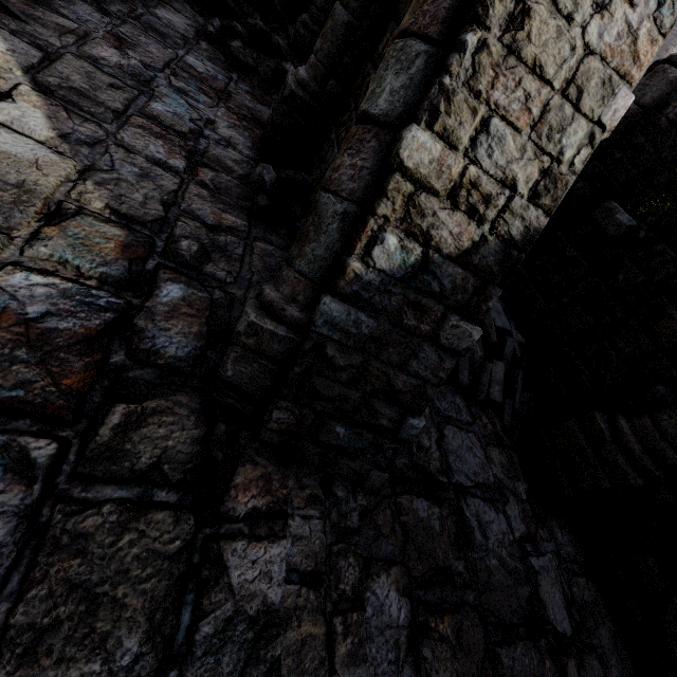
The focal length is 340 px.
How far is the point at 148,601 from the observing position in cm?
204

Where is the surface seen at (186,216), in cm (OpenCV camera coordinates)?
(-184, -148, 411)

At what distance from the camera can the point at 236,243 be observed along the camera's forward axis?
4.34m

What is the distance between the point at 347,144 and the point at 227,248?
6.76 feet

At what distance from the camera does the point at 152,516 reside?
2.28 meters

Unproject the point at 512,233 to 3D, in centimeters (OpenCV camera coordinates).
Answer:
(137, -83, 266)

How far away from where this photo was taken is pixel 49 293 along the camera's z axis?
8.87 ft

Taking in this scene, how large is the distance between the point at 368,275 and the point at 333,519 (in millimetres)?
2129

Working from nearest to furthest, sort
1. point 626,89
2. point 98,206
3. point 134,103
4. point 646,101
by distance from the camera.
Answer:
point 626,89, point 98,206, point 134,103, point 646,101

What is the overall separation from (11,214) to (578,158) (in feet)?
15.2

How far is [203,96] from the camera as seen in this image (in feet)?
20.1

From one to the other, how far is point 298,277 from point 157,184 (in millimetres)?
2612

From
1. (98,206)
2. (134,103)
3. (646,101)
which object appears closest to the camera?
(98,206)

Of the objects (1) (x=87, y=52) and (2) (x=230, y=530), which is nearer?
(2) (x=230, y=530)

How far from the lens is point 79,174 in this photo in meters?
3.56

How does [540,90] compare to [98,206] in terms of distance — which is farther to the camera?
[98,206]

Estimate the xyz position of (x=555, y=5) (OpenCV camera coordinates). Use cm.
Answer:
(141, -215, 219)

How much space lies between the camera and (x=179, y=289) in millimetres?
3436

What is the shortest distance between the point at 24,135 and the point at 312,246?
10.8ft

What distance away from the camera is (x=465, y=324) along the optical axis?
2836 millimetres

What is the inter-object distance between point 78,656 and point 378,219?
10.2ft

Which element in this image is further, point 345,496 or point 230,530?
point 345,496

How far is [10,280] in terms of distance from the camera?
102 inches
